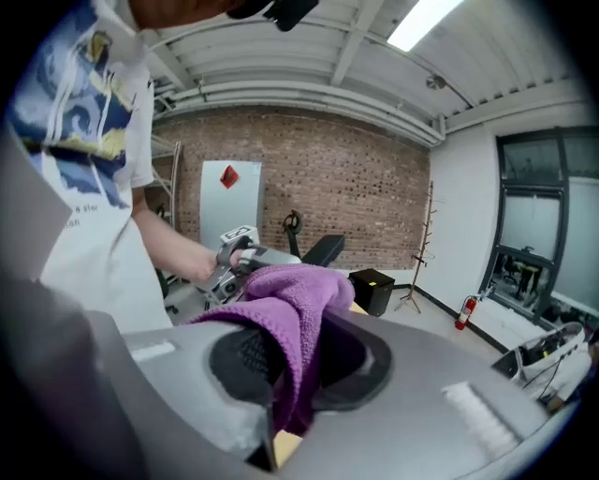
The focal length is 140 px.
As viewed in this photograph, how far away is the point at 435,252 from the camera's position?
1.665 m

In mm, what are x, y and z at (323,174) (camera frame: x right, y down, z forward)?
(224, -767, 1640)

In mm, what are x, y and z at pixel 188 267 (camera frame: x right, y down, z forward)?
(-208, 53, 211)

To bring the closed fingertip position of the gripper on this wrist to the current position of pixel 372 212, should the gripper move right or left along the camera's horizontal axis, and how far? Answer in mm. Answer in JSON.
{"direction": "right", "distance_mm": 923}

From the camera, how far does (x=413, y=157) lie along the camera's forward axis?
1.693 meters

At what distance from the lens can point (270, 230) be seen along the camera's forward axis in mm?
1699

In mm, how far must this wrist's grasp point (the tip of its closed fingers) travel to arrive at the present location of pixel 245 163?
1175

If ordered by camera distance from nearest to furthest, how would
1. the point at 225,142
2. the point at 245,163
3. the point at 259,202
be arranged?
1. the point at 245,163
2. the point at 259,202
3. the point at 225,142

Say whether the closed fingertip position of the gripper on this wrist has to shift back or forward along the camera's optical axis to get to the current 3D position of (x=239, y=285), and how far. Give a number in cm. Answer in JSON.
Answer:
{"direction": "forward", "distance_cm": 10.1}

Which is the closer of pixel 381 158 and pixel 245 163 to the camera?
pixel 245 163

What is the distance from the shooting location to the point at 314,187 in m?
1.658

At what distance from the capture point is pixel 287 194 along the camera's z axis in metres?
1.638

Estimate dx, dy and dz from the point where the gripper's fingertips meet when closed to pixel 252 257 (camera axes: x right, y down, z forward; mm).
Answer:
(-73, -24, 100)

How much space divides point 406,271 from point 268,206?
2.337 metres

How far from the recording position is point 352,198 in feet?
5.700

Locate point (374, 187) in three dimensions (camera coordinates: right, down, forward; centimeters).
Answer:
(93.5, -66.9, 173.8)

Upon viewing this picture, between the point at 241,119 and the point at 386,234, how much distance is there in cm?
244.9

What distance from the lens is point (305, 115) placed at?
1.454 metres

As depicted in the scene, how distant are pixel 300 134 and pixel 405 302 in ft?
8.525

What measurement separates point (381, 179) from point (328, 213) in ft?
2.905

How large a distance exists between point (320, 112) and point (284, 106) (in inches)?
17.88

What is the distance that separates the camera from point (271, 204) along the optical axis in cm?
164.0

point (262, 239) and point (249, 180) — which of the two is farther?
point (262, 239)

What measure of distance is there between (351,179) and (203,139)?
196.2cm

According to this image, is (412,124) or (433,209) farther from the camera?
(433,209)

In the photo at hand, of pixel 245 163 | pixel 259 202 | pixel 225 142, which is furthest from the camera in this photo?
pixel 225 142

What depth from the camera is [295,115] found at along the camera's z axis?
1.439m
